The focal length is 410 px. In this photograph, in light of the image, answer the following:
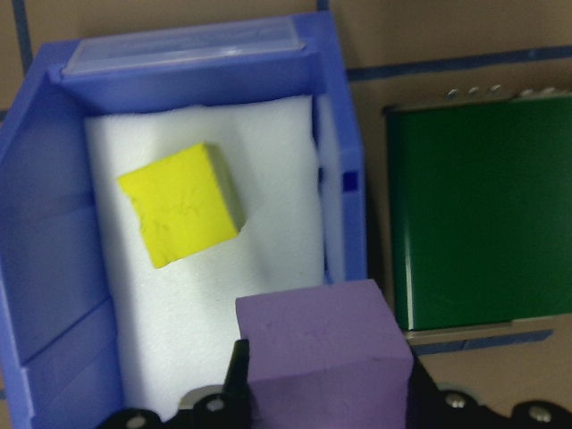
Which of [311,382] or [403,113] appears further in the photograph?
[403,113]

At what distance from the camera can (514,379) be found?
35.1 centimetres

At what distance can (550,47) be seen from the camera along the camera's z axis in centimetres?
33.3

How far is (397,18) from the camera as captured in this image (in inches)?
13.05

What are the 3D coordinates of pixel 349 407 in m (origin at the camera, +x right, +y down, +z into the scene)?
(0.018, 0.059, 0.126)

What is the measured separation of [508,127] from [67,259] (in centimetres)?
32.0

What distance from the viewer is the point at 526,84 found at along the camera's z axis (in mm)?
335

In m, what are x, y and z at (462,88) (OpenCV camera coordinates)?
(0.140, -0.103, 0.335)

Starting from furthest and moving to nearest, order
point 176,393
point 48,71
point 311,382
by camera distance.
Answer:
point 176,393, point 48,71, point 311,382

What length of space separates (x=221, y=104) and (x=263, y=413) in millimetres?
243

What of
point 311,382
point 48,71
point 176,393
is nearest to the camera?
point 311,382

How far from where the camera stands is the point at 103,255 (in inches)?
12.44

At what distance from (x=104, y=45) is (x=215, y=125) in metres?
0.097

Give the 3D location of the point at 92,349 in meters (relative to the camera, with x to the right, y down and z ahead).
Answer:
(-0.137, 0.093, 0.287)

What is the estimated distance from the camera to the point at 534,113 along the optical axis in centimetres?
29.7

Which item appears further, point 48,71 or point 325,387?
point 48,71

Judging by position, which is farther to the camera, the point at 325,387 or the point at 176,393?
the point at 176,393

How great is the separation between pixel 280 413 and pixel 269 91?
9.32 inches

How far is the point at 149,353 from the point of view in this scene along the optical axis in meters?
0.320

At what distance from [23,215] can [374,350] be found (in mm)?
215

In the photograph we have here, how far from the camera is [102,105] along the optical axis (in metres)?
0.303

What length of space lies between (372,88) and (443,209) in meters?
0.114

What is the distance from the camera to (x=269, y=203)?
31.7cm
